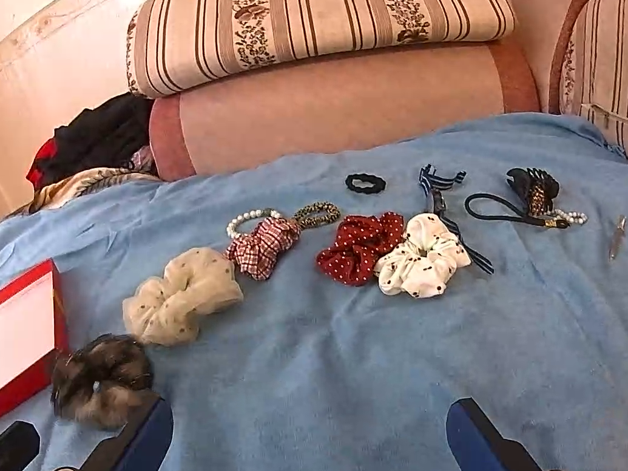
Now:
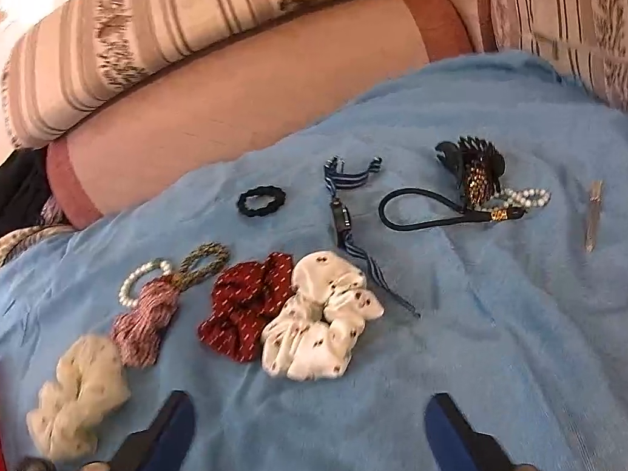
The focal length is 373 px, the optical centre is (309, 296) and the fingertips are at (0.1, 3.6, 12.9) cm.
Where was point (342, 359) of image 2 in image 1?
[443, 283]
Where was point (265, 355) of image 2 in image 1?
[382, 275]
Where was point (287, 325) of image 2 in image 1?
[400, 257]
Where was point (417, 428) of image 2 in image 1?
[492, 342]
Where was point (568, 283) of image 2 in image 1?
[596, 274]
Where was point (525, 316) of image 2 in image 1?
[569, 287]
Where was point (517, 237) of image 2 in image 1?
[563, 240]
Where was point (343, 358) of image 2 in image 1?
[443, 282]
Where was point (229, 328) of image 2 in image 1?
[349, 256]
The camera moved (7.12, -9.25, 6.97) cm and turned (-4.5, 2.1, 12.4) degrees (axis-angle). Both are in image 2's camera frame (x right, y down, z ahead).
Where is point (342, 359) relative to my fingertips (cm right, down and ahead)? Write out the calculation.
Same point in image 1: (443, 283)
Lens distortion: small
With the camera's turn undone = (443, 283) rotated by (4.5, -2.1, -12.4) degrees = (420, 227)
Disparity in y = 227 − 359 = -132 px
Pixels from centre = 227 − 296 = -69 px
Depth = (focal length × move down − pixels from centre × move ahead) ÷ disparity = (373 × (-9.25) − (-69) × 6.97) ÷ (-132) = (-3450.25 − (-480.93)) ÷ (-132) = -2969.32 ÷ (-132) = 22.5 cm
Right of the camera = (x − centre x) × depth ÷ focal length = (342 − 309) × 22.5 ÷ 373 = 2.0 cm
Down from the camera = (y − centre y) × depth ÷ focal length = (359 − 296) × 22.5 ÷ 373 = 3.8 cm
Offset = (right, down, depth) − fingertips = (2.0, 3.8, 22.5) − (0.1, 3.6, 12.9) = (1.9, 0.2, 9.6) cm
If I closed now, would that point be between the fingertips? no
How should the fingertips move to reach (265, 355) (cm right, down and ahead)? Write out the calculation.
Same point in image 1: (382, 275)
Lens distortion: small
With the camera's turn undone = (382, 275) rotated by (4.5, -2.1, -12.4) degrees = (359, 232)
Disparity in y = 232 − 355 = -123 px
Pixels from centre = 232 − 296 = -64 px
Depth = (focal length × move down − pixels from centre × move ahead) ÷ disparity = (373 × (-9.25) − (-64) × 6.97) ÷ (-123) = (-3450.25 − (-446.08)) ÷ (-123) = -3004.17 ÷ (-123) = 24.4 cm
Right of the camera = (x − centre x) × depth ÷ focal length = (265 − 309) × 24.4 ÷ 373 = -2.9 cm
Down from the camera = (y − centre y) × depth ÷ focal length = (355 − 296) × 24.4 ÷ 373 = 3.9 cm
Offset = (right, down, depth) − fingertips = (-2.9, 3.9, 24.4) − (0.1, 3.6, 12.9) = (-3.0, 0.3, 11.5) cm
If I closed now, would that point be between the fingertips? no
